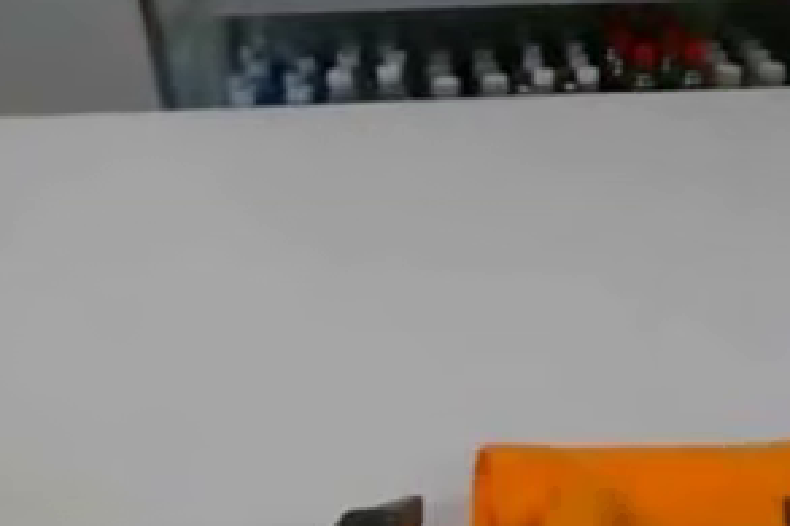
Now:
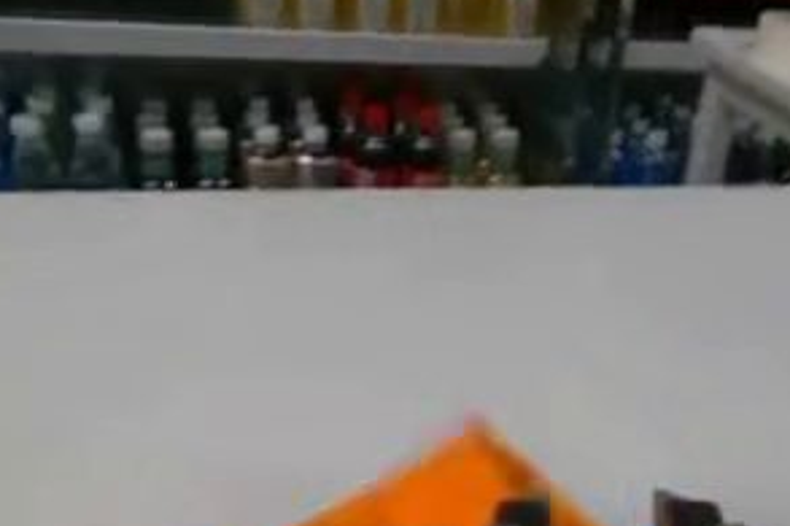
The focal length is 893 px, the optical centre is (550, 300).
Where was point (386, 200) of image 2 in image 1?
[711, 100]
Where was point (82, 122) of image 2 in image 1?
[383, 74]
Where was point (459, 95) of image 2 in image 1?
[722, 32]
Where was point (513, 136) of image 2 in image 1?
[779, 69]
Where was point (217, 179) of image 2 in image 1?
hidden
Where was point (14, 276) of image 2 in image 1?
[410, 165]
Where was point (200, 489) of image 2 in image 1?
[609, 322]
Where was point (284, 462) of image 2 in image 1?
[675, 304]
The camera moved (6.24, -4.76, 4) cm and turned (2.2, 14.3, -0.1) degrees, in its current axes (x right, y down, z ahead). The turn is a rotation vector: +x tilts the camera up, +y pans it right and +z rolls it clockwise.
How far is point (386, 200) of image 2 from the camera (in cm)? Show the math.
Same point in image 1: (711, 100)
Lens distortion: small
With the camera's turn undone = (711, 100) rotated by (-2.2, -14.3, 0.1) degrees = (486, 138)
Shift in x = 486 - 386 = 100 px
Pixels from centre = 486 - 550 = -64 px
Depth = (focal length * move right - pixels from centre * move ahead) / shift = (893 * 6.24 - (-64) * 4) / 100 = (5572.32 - (-256)) / 100 = 5828.32 / 100 = 58.3 cm
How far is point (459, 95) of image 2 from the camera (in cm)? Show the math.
Same point in image 1: (722, 32)
Lens distortion: small
With the camera's turn undone = (722, 32) rotated by (-2.2, -14.3, 0.1) degrees = (497, 73)
Shift in x = 497 - 459 = 38 px
Pixels from centre = 497 - 550 = -53 px
Depth = (focal length * move right - pixels from centre * move ahead) / shift = (893 * 6.24 - (-53) * 4) / 38 = (5572.32 - (-212)) / 38 = 5784.32 / 38 = 152.2 cm
